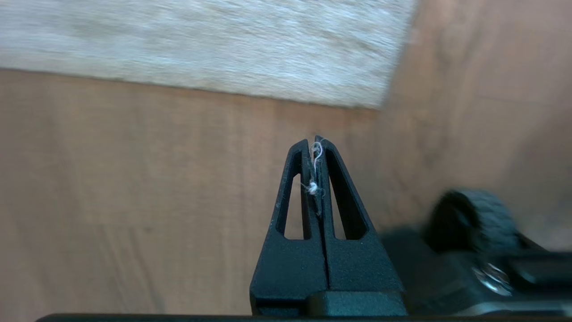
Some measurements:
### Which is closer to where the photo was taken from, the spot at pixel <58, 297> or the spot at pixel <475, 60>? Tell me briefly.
That would be the spot at pixel <475, 60>.

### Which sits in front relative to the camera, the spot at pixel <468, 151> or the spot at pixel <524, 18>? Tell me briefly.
The spot at pixel <524, 18> is closest.

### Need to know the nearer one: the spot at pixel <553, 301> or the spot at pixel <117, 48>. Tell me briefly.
Going with the spot at pixel <553, 301>.

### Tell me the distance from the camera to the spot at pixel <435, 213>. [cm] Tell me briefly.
The depth is 54.4 centimeters.

